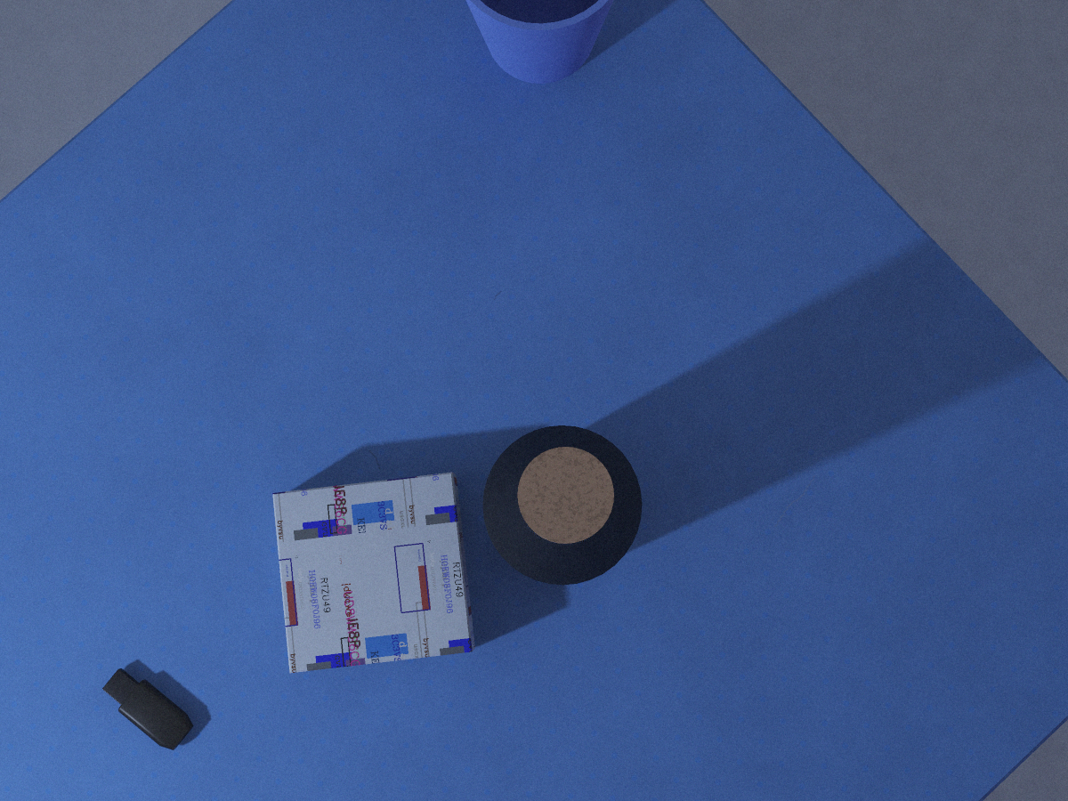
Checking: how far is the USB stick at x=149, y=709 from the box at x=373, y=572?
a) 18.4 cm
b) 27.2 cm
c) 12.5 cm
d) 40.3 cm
c) 12.5 cm
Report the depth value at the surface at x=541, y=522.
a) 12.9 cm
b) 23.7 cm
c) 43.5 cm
c) 43.5 cm
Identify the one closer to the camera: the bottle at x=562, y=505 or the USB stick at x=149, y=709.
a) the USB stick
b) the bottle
b) the bottle
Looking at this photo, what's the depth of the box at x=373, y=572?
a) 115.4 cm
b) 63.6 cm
b) 63.6 cm
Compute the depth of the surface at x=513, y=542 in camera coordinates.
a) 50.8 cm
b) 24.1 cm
a) 50.8 cm
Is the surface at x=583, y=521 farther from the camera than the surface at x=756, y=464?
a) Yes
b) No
b) No
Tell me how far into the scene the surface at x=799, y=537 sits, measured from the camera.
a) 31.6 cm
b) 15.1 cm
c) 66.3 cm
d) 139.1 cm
c) 66.3 cm
